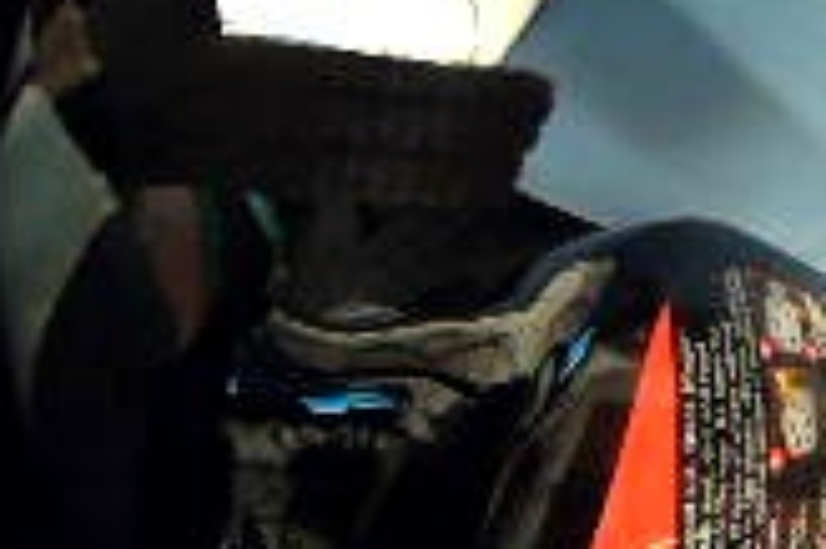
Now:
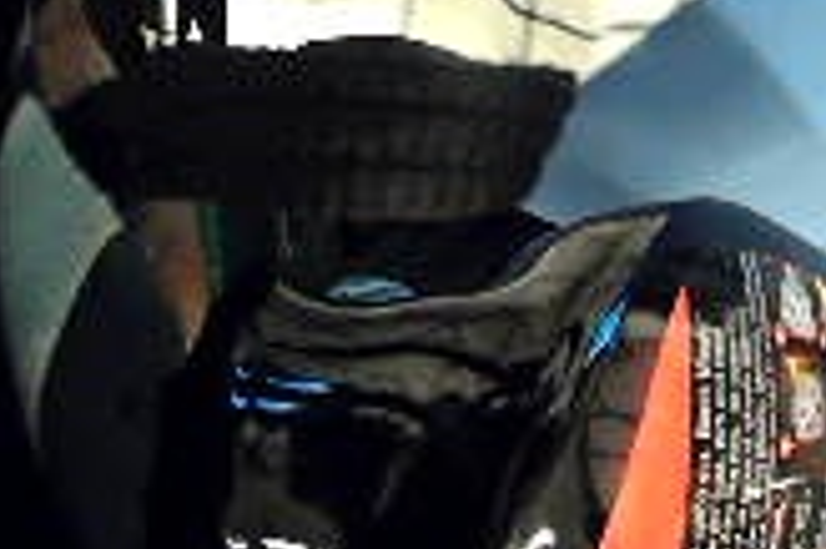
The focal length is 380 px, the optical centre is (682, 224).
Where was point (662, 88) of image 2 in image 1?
[600, 25]
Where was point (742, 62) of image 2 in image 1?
out of view
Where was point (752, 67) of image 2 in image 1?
out of view
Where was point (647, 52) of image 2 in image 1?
out of view
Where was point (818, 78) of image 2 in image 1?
out of view
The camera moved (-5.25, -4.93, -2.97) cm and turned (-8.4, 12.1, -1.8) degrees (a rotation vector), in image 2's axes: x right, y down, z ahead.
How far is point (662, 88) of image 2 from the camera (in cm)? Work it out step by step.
In image 1: (600, 25)
Lens distortion: too large to triangulate
Depth by eye: about 15.4 cm
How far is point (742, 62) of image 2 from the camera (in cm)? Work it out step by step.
In image 1: out of view, so can't triangulate
Depth by eye: about 14.4 cm
